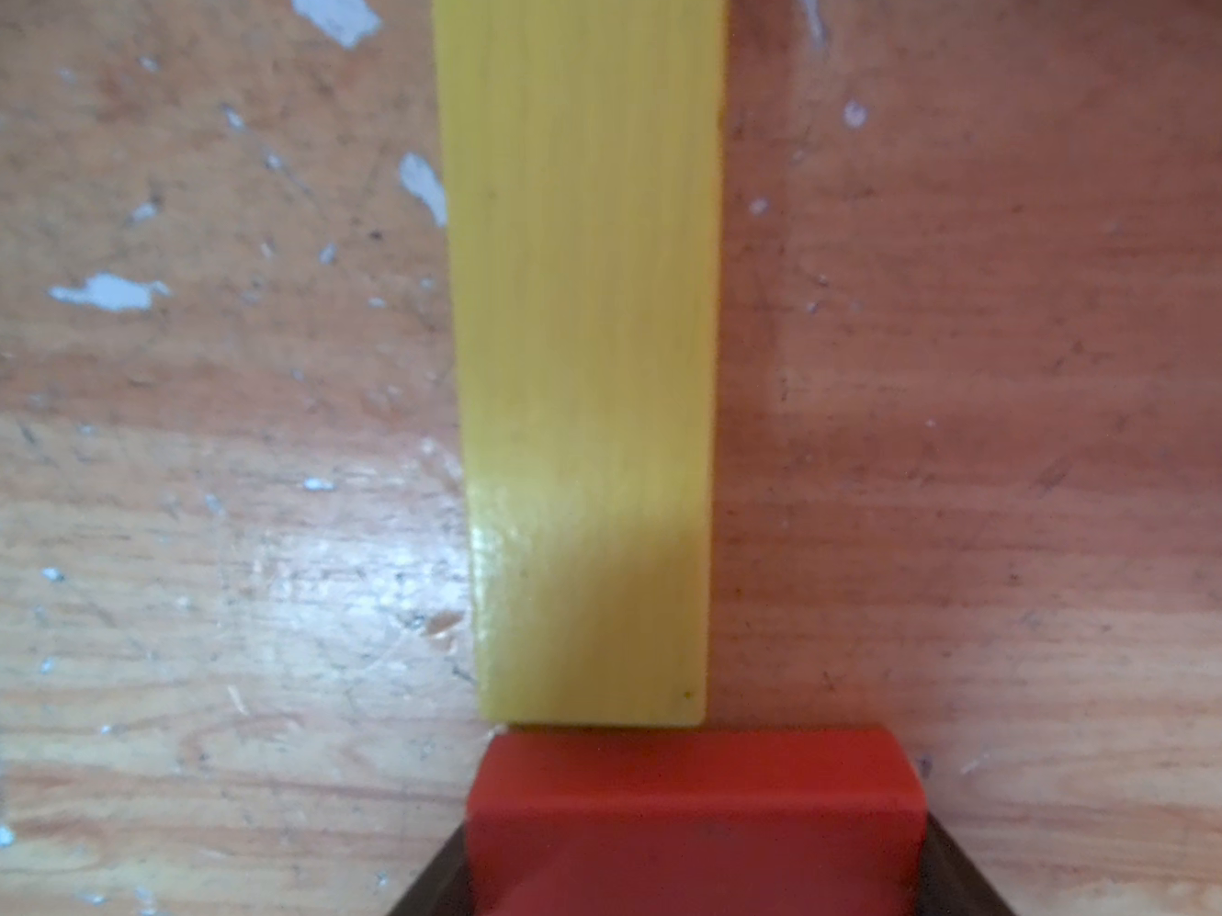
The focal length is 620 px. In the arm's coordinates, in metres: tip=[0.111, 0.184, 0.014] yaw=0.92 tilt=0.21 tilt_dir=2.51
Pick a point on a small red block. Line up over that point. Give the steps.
Small red block: at (694, 814)
Spot straight below the gripper: (702, 848)
Error right in the picture ≈ -0.001 m
Error up in the picture ≈ 0.017 m
Picture right, in the arm's axes = (cos(yaw), sin(yaw)) = (cos(0.92), sin(0.92)) = (0.606, 0.796)
Picture up, in the arm's axes = (-sin(yaw), cos(yaw)) = (-0.796, 0.606)
Move = error right × picture right + error up × picture up = -0.001 × (0.606, 0.796) + 0.017 × (-0.796, 0.606) = (-0.014, 0.010) m
Target = tip + move = (0.111, 0.184) + (-0.014, 0.010) = (0.097, 0.194) m
Length of the move = √((-0.014)² + 0.010²) = 0.017 m
Lined up before the move (within 0.02 m)? 0.017 < 0.02, so yes
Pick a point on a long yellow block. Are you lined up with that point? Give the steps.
Long yellow block: at (587, 338)
Spot straight below the gripper: (702, 848)
Error right in the picture ≈ -0.013 m
Error up in the picture ≈ 0.071 m
Picture right, in the arm's axes = (cos(yaw), sin(yaw)) = (cos(0.92), sin(0.92)) = (0.606, 0.796)
Picture up, in the arm's axes = (-sin(yaw), cos(yaw)) = (-0.796, 0.606)
Move = error right × picture right + error up × picture up = -0.013 × (0.606, 0.796) + 0.071 × (-0.796, 0.606) = (-0.064, 0.033) m
Target = tip + move = (0.111, 0.184) + (-0.064, 0.033) = (0.047, 0.217) m
Length of the move = √((-0.064)² + 0.033²) = 0.072 m
Lined up (within 0.02 m)? 0.072 ≥ 0.02, so no
